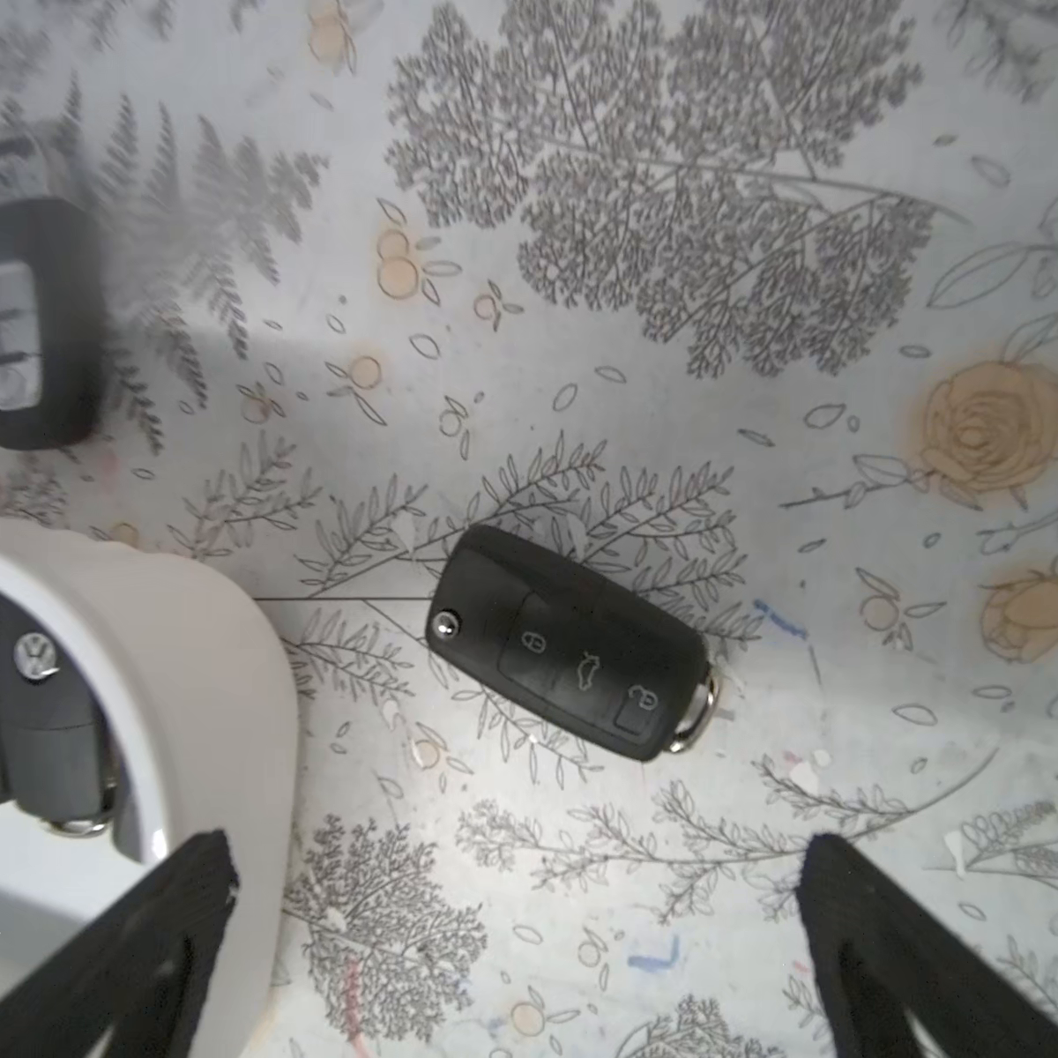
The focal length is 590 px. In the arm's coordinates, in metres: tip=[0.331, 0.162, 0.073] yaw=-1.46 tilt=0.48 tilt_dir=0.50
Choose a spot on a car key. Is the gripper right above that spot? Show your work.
Car key: pixel (601, 663)
Where the gripper would land: (561, 734)
Offset right in the picture ≈ 0.011 m
Offset up in the picture ≈ 0.022 m
Picture right, in the arm's axes = (cos(yaw), sin(yaw)) = (cos(-1.46), sin(-1.46)) = (0.111, -0.994)
Picture up, in the arm's axes = (-sin(yaw), cos(yaw)) = (0.994, 0.111)
Move = offset right × picture right + offset up × picture up = 0.011 × (0.111, -0.994) + 0.022 × (0.994, 0.111) = (0.023, -0.008) m
Goal = tip + move = (0.331, 0.162) + (0.023, -0.008) = (0.354, 0.154) m
Distance to move = √(0.023² + (-0.008)²) = 0.024 m
Lined up (within 0.02 m)? 0.024 ≥ 0.02, so no
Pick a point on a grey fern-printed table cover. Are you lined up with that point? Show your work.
Grey fern-printed table cover: pixel (866, 314)
Where the gripper would land: (561, 734)
Offset right in the picture ≈ 0.069 m
Offset up in the picture ≈ 0.096 m
Picture right, in the arm's axes = (cos(yaw), sin(yaw)) = (cos(-1.46), sin(-1.46)) = (0.111, -0.994)
Picture up, in the arm's axes = (-sin(yaw), cos(yaw)) = (0.994, 0.111)
Move = offset right × picture right + offset up × picture up = 0.069 × (0.111, -0.994) + 0.096 × (0.994, 0.111) = (0.103, -0.058) m
Goal = tip + move = (0.331, 0.162) + (0.103, -0.058) = (0.434, 0.104) m
Distance to move = √(0.103² + (-0.058)²) = 0.118 m
Lined up (within 0.02 m)? 0.118 ≥ 0.02, so no
